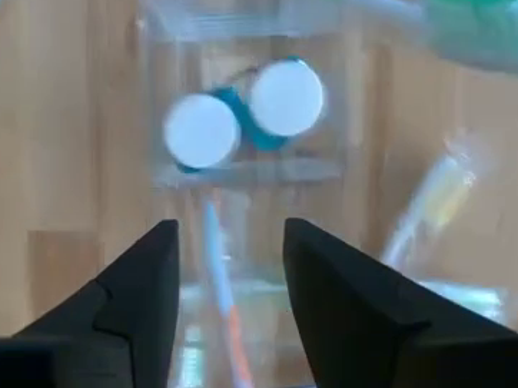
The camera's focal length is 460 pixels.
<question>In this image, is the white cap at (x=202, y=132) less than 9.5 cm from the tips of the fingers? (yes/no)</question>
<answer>yes</answer>
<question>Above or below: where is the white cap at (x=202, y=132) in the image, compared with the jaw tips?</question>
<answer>above</answer>
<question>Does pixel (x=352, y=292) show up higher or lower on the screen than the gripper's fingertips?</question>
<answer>lower</answer>
